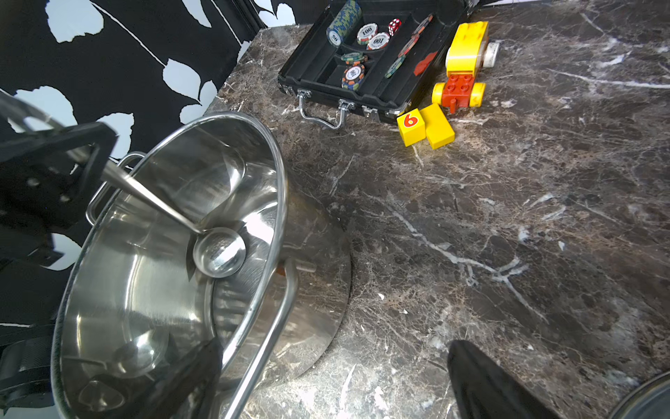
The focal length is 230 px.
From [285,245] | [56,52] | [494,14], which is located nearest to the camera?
[285,245]

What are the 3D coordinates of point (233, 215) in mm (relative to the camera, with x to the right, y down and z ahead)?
(-138, 0, 333)

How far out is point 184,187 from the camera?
29.2 cm

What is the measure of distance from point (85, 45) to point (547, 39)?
786 millimetres

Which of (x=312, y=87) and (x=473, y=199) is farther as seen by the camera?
(x=312, y=87)

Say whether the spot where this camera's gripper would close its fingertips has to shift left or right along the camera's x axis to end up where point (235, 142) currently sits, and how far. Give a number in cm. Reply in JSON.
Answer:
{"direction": "left", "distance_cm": 10.4}

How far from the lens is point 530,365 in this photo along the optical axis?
0.21 m

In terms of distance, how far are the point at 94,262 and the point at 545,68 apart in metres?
0.57

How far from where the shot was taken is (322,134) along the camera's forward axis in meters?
0.41

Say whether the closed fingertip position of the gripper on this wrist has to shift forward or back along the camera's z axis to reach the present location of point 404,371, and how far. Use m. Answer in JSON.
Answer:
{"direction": "forward", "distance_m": 0.145}

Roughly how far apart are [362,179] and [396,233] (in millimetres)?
93

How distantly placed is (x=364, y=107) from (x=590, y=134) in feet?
0.85

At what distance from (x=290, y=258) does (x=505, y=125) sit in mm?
310

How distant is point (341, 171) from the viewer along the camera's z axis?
1.197 feet

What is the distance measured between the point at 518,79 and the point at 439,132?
122 millimetres

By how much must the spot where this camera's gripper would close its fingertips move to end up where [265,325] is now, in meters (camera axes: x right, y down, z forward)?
(-0.040, 0.010, 0.043)

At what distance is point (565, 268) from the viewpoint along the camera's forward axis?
0.22m

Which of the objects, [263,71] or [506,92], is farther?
[263,71]

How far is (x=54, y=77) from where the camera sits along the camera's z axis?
1.444ft

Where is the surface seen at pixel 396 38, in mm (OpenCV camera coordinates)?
(108, -272, 387)

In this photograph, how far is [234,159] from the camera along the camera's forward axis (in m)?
0.28

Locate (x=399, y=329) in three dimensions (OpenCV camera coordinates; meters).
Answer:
(0.074, 0.116, 0.256)

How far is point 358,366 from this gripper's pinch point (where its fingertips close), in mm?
196

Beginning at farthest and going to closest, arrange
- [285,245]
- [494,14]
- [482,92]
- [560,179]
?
[494,14] → [482,92] → [560,179] → [285,245]

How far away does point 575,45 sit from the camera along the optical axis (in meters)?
0.29

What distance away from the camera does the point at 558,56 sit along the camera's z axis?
298 mm
